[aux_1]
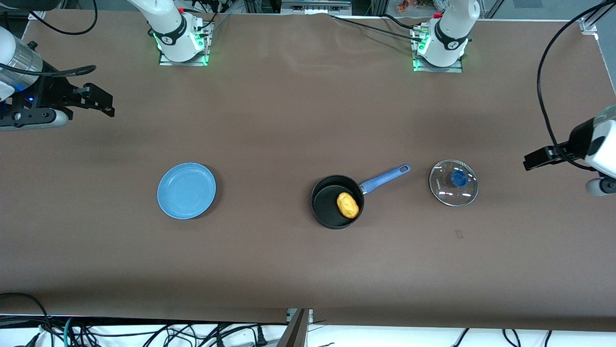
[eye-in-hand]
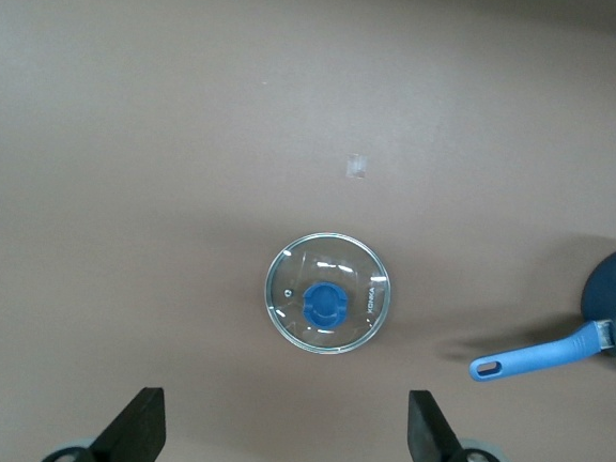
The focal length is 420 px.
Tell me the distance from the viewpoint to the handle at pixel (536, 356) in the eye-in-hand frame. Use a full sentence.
The handle at pixel (536, 356) in the eye-in-hand frame lies at roughly 46.1 centimeters from the camera.

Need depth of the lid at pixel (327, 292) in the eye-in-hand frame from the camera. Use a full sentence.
The camera is separated from the lid at pixel (327, 292) in the eye-in-hand frame by 51.2 centimeters.

